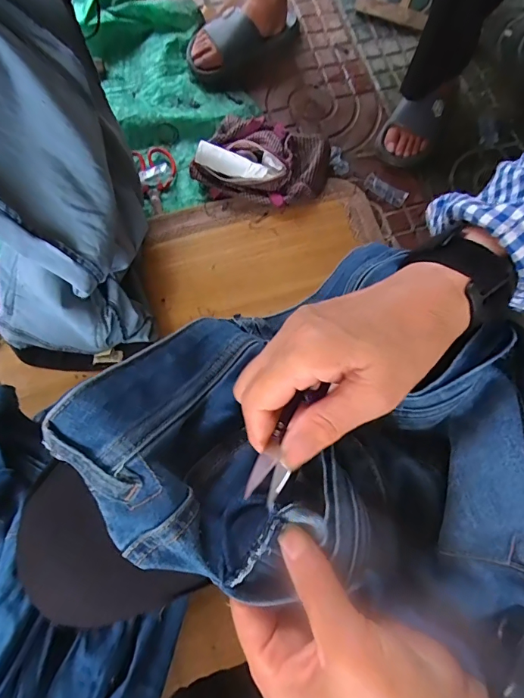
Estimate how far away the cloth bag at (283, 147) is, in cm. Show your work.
Opposite edges: (192, 159), (327, 178)
Actual size ≈ 26.0 cm
Apparent size = √((327 − 192)² + (178 − 159)²) = 136 px
Focal length ≈ 440 px
Depth = focal length × actual size / apparent size = 440 × 26.0 / 136 = 84.1 cm
